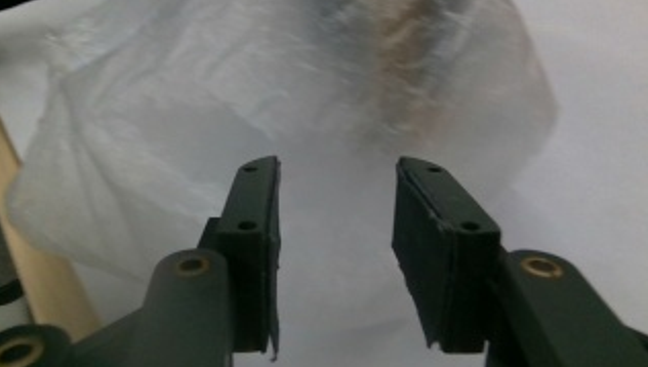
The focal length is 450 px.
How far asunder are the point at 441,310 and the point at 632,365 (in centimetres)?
2.9

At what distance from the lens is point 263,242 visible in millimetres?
72

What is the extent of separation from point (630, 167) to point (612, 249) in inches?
2.38

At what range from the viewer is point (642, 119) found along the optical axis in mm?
269

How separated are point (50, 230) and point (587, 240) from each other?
0.238m

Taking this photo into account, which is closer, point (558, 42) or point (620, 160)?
point (620, 160)

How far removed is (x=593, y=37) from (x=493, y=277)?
336mm

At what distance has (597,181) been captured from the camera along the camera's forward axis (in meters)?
0.237

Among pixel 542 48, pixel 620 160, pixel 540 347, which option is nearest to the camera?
pixel 540 347

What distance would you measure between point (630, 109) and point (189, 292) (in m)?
0.302

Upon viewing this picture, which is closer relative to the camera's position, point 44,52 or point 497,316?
point 497,316

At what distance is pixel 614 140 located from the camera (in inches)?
10.17

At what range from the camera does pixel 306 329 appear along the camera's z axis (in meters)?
0.186

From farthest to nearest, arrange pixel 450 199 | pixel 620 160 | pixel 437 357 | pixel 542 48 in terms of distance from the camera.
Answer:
pixel 542 48 → pixel 620 160 → pixel 437 357 → pixel 450 199

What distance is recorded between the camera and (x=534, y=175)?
0.243 meters

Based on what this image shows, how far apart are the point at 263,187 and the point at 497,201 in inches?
6.88

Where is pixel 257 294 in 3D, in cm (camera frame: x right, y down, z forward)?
(-1.1, 1.8, 7.4)

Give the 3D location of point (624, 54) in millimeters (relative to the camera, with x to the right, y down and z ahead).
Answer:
(209, -90, 317)

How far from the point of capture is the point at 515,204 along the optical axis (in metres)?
0.230

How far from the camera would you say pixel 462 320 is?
0.256 ft

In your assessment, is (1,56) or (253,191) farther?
(1,56)

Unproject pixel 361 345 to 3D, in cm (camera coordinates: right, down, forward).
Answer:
(1.5, 6.4, 18.1)

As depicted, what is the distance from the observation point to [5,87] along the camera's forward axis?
34.8 cm
